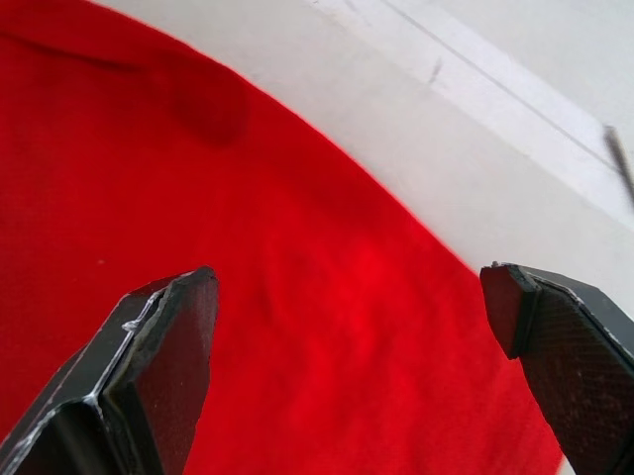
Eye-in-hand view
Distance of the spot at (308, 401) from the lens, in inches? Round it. 5 in
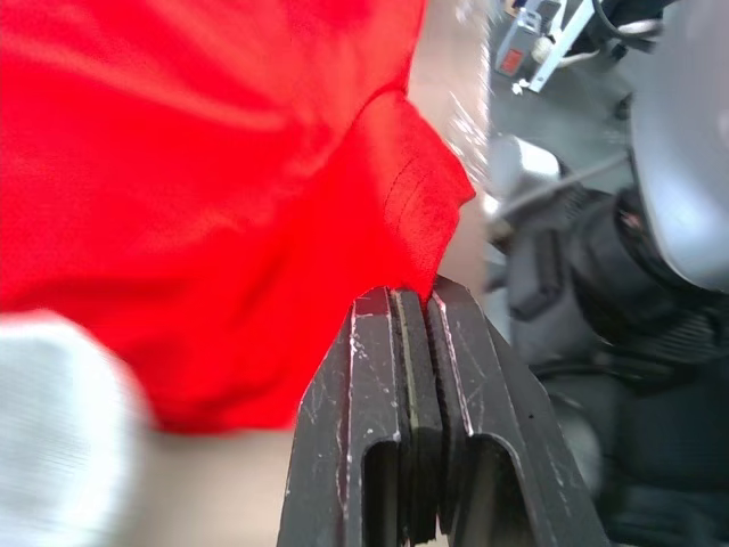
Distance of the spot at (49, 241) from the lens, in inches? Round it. 5 in
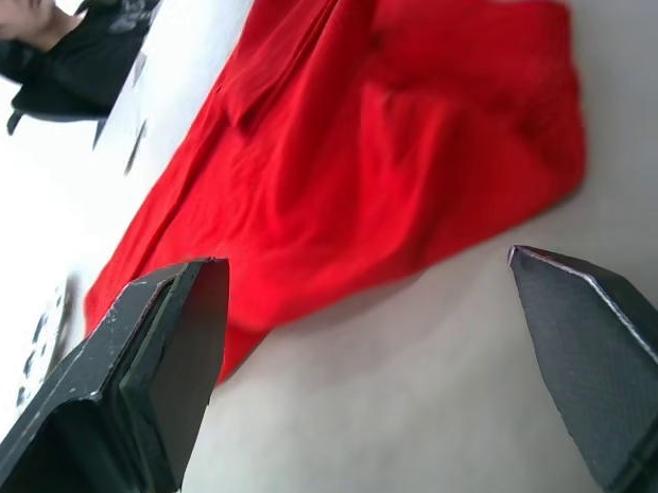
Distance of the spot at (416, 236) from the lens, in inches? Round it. 4 in
